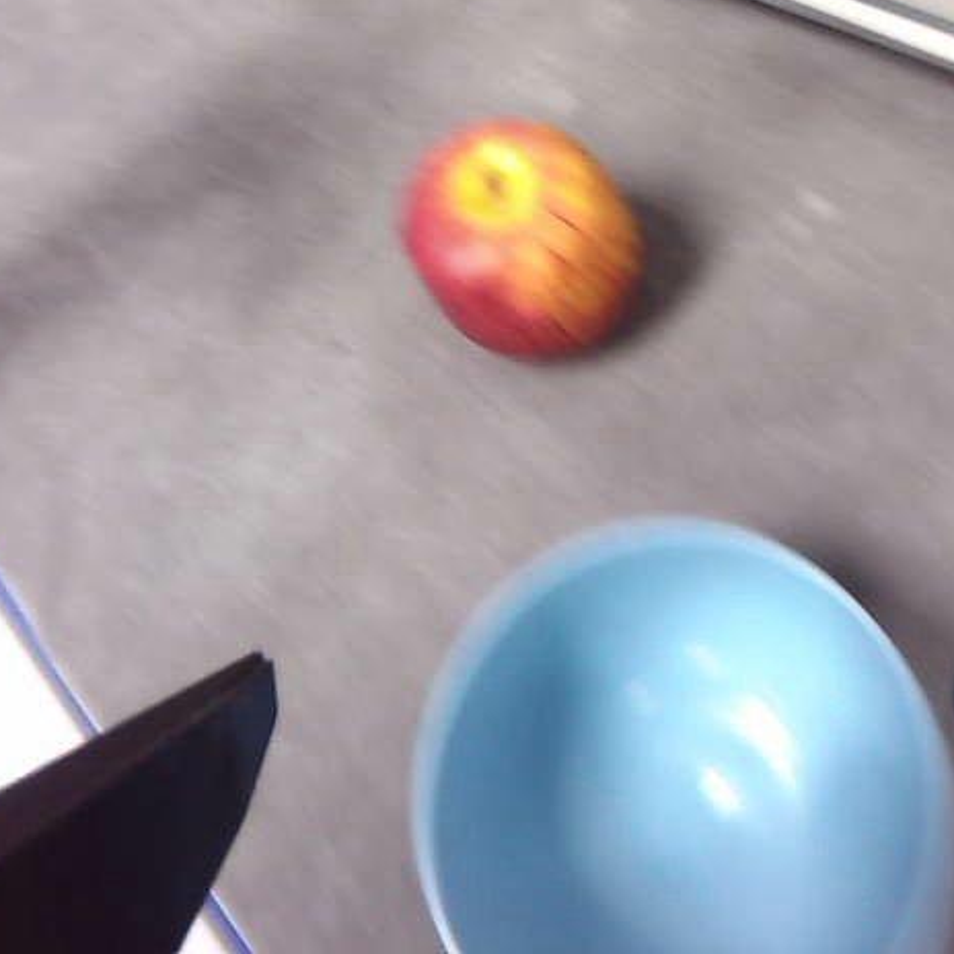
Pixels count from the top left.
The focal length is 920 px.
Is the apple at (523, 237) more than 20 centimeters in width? No
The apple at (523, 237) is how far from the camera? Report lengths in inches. 11.2 inches
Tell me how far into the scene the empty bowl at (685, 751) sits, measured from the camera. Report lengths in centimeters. 26.1 centimeters
